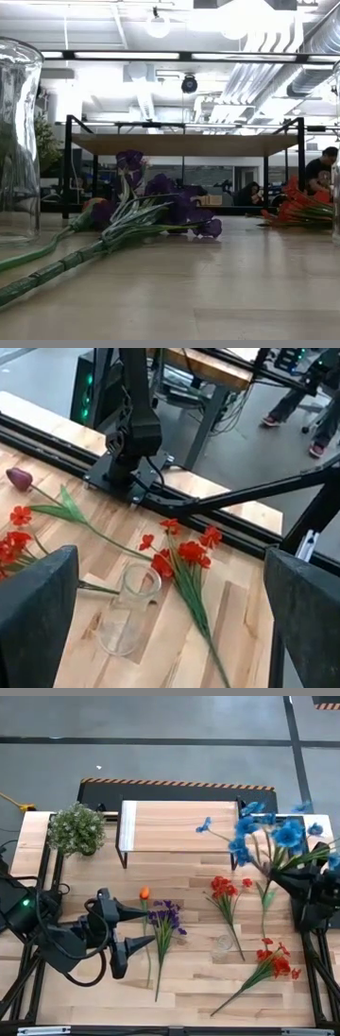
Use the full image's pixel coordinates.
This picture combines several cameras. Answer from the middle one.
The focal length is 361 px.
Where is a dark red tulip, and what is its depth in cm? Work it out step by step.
Pixel: (18, 478)
Edge pixels: (10, 468), (29, 488)
Size in the image = √((29 - 10)² + (488 - 468)²) = 28 px
True size ≈ 5.1 cm
Distance = focal length × true size / size in the image = 361 × 5.1 / 28 = 65.8 cm
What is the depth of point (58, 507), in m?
0.66
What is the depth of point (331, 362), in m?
1.56
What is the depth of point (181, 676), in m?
0.49
